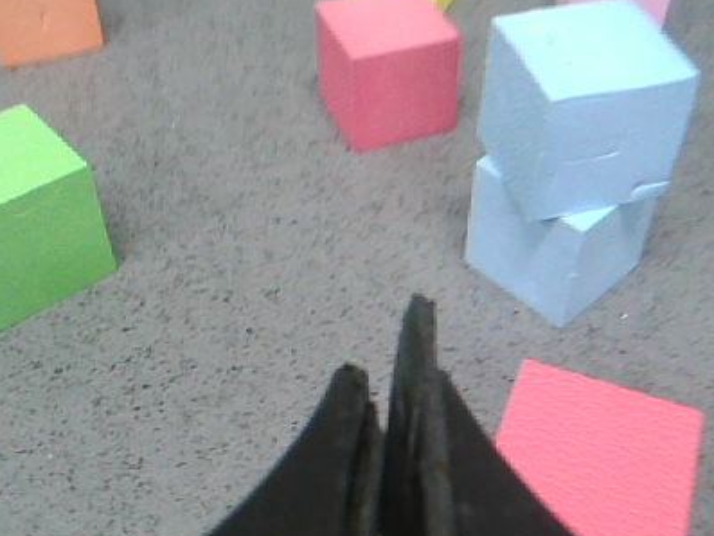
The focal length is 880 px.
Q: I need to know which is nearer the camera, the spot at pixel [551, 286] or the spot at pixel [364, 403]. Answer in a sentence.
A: It's the spot at pixel [364, 403].
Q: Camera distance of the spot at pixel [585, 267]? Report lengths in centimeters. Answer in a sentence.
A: I'd estimate 36.9 cm.
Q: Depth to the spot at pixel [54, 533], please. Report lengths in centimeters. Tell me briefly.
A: Around 32.6 cm.
